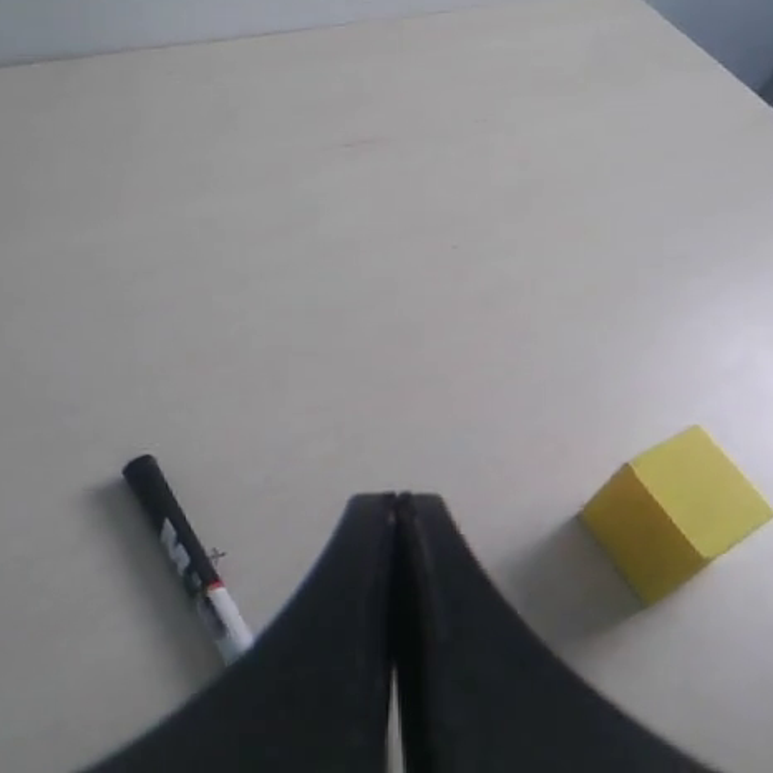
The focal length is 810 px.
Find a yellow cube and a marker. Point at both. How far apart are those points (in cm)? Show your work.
Yellow cube: pixel (675, 506), depth ≈ 39.6 cm
Marker: pixel (216, 606), depth ≈ 37.2 cm
Gap across the image ≈ 22.0 cm
Depth gap = 39.6 - 37.2 = 2.4 cm
Distance = √(gap across the image² + depth gap²) = √(22.0² + 2.4²) = 22.1 cm
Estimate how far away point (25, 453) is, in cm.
40.3
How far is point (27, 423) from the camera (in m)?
0.413
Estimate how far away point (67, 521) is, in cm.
38.7
